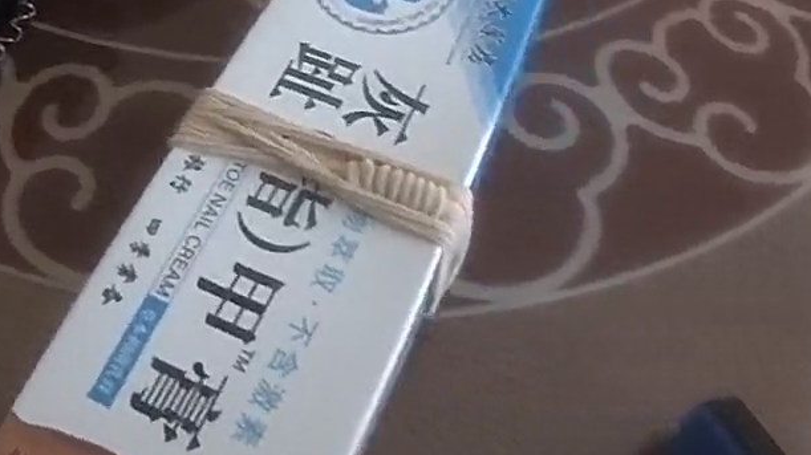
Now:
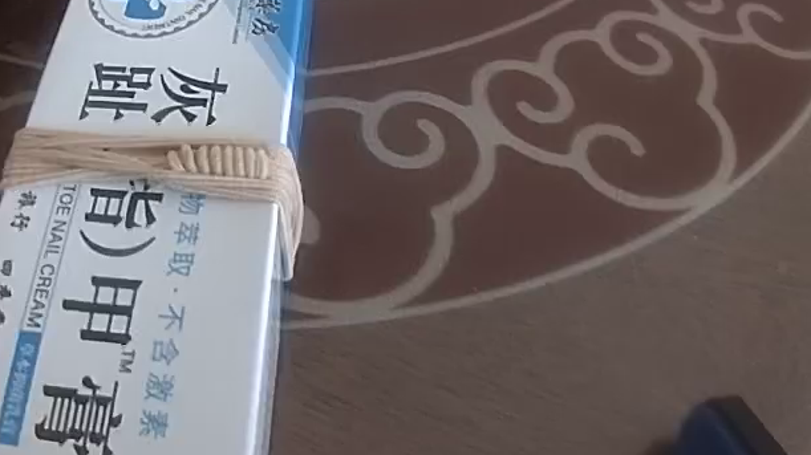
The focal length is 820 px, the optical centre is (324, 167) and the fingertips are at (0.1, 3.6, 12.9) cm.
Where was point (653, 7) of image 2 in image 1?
out of view
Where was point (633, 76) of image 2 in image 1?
[737, 55]
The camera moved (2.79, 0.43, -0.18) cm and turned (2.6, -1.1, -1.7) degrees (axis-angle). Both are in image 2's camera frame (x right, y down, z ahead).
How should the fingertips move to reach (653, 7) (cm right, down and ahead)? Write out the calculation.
Same point in image 1: out of view, so can't triangulate
Depth ~ 16.8 cm
Right of the camera ~ 7.2 cm
Down from the camera ~ -3.5 cm
Offset = (right, down, depth) - fingertips = (7.2, -3.5, 16.8) - (0.1, 3.6, 12.9) = (7.1, -7.1, 3.9) cm
If I closed now, would that point be between the fingertips? no
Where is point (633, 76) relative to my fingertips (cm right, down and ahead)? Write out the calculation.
Same point in image 1: (737, 55)
Lens distortion: too large to triangulate
Depth ~ 15.6 cm
Right of the camera ~ 6.2 cm
Down from the camera ~ -1.8 cm
Offset = (right, down, depth) - fingertips = (6.2, -1.8, 15.6) - (0.1, 3.6, 12.9) = (6.1, -5.4, 2.7) cm
If I closed now, would that point be between the fingertips? no
